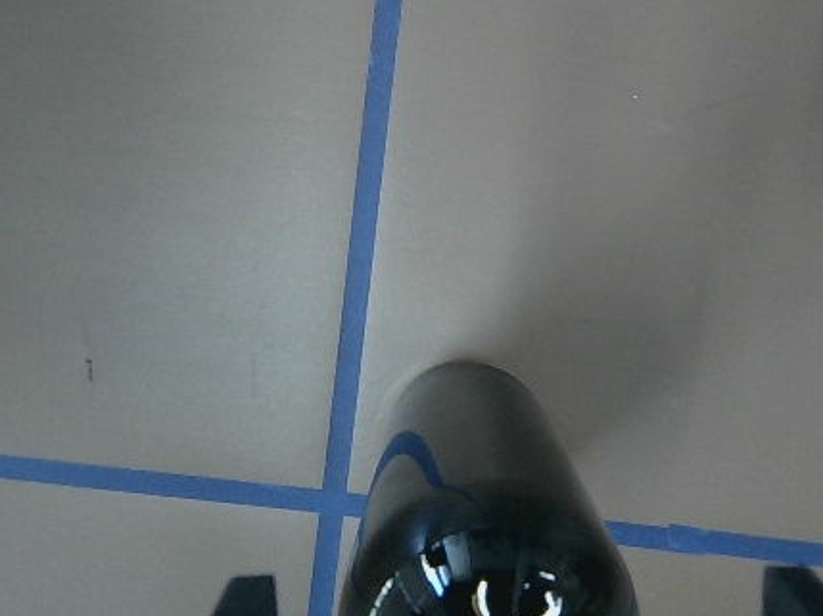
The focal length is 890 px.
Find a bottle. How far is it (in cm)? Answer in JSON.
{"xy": [490, 605], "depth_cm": 19.0}
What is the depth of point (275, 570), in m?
0.365
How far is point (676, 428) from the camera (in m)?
0.359
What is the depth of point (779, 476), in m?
0.362
